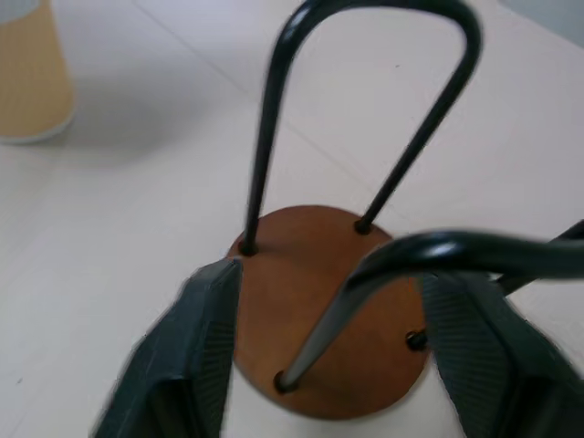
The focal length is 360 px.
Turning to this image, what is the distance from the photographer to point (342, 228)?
0.20m

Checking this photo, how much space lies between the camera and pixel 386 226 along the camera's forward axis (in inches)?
8.32

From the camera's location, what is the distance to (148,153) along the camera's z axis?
0.696ft

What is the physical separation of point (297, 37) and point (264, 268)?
0.361 feet

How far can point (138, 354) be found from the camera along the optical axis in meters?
0.06

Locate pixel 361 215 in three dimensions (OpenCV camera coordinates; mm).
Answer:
(44, -2, 212)

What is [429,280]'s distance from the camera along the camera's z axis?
93 millimetres

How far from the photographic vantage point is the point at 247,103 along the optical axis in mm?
252

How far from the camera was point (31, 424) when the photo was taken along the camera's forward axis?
0.440 ft

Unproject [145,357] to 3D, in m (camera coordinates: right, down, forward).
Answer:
(-0.025, 0.024, 0.062)

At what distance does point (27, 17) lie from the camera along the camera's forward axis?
0.15m

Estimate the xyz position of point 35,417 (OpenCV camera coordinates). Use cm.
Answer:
(-9.6, 7.6, 13.5)

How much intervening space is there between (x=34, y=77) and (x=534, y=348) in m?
0.21

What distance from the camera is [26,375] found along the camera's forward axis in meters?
0.14

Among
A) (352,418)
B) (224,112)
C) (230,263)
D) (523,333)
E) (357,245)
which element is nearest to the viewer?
(523,333)

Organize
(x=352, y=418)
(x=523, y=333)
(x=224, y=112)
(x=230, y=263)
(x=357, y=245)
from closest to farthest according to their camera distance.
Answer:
(x=523, y=333) → (x=230, y=263) → (x=352, y=418) → (x=357, y=245) → (x=224, y=112)

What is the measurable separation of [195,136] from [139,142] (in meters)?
0.03

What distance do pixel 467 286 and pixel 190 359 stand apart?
5.8 centimetres

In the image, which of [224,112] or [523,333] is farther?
[224,112]

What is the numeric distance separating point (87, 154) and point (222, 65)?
12.3cm

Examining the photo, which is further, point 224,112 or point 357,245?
point 224,112
